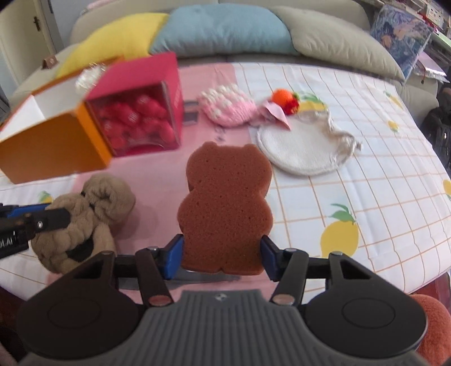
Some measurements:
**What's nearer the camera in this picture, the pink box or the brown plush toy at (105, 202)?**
brown plush toy

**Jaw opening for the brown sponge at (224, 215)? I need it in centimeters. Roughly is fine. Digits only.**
6

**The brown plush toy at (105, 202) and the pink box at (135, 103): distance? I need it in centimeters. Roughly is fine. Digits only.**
14

